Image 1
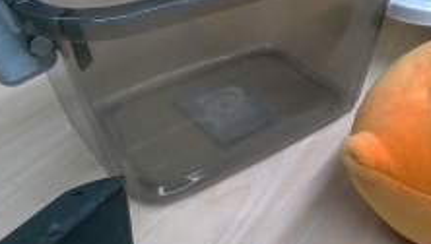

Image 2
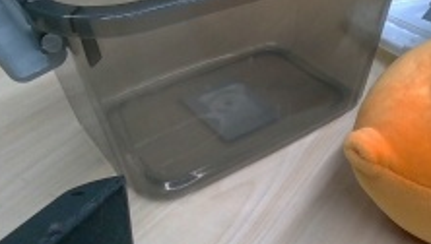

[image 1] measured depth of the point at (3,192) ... 11 inches
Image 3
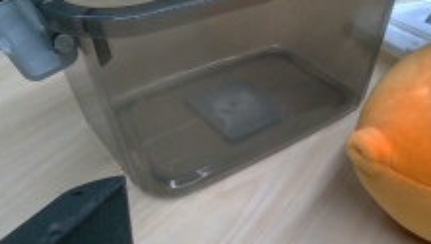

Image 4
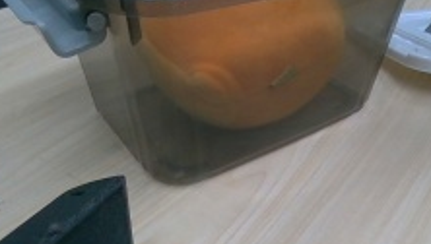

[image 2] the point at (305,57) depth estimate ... 10 inches
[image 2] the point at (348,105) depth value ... 12 inches
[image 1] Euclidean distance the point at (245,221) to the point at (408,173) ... 4 inches
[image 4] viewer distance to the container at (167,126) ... 10 inches
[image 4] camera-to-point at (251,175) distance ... 11 inches
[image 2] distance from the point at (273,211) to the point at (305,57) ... 4 inches
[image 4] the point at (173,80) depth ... 9 inches
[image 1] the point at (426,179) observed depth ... 7 inches
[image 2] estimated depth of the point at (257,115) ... 10 inches
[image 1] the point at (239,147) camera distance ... 11 inches
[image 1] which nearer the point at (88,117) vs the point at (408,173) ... The point at (408,173)
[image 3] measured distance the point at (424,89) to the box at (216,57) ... 4 inches
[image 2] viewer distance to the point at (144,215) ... 10 inches
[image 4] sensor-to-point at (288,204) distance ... 10 inches
